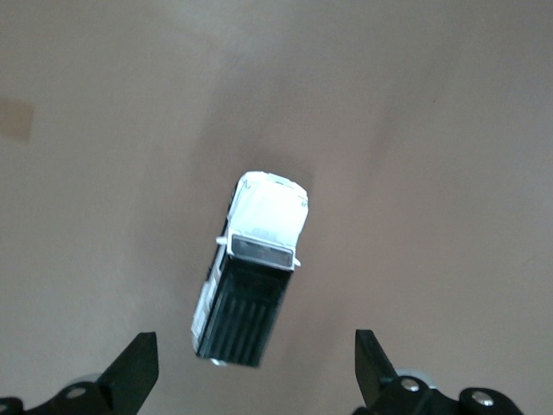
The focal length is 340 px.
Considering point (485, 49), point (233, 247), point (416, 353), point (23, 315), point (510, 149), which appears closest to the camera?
point (233, 247)

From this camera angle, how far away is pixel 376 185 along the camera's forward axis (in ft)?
0.852

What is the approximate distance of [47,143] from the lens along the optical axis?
0.701ft

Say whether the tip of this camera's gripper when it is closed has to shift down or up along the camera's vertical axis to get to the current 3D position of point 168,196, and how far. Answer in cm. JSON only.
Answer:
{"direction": "up", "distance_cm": 7.2}

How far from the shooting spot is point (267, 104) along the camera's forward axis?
0.766 ft

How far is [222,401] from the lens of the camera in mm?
273

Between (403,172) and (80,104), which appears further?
(403,172)

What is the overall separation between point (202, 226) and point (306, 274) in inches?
3.50

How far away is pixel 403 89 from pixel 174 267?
0.215 metres

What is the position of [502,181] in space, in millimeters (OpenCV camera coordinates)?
(188, -25, 279)

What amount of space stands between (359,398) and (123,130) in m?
0.291

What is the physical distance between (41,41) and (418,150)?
26.6 cm

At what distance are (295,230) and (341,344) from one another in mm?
120

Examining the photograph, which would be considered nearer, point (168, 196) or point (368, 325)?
point (168, 196)

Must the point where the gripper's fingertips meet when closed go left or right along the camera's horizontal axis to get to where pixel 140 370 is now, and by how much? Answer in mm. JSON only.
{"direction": "left", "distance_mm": 45}

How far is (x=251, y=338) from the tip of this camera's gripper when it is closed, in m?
0.059

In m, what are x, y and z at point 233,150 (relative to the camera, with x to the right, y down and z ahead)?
(-0.032, -0.043, 0.236)

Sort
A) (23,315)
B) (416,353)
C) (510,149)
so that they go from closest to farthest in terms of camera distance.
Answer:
1. (23,315)
2. (510,149)
3. (416,353)

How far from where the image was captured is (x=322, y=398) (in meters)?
0.290

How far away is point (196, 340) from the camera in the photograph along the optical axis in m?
0.222

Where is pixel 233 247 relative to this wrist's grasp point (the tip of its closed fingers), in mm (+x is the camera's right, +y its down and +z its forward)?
(-18, -39, 46)

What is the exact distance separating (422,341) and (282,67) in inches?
10.13

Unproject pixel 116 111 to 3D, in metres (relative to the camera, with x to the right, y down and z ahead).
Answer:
(-0.106, -0.065, 0.217)

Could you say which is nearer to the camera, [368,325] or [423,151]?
[423,151]

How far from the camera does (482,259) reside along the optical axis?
0.292 metres

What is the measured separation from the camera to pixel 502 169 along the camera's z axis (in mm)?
277

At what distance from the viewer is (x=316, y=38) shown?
0.231 m
